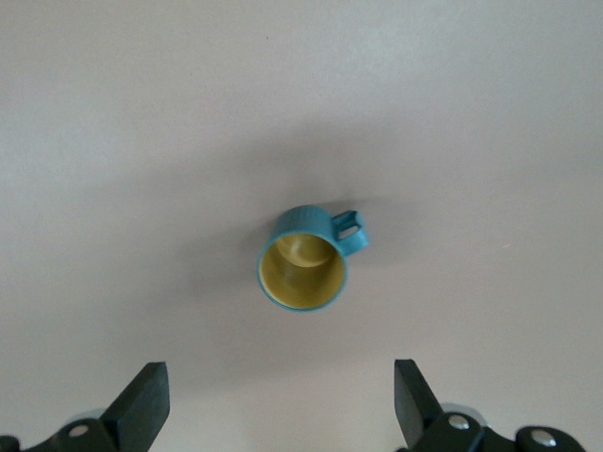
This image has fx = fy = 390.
- cup position in the image: (x=305, y=263)
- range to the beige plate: no beige plate in this image
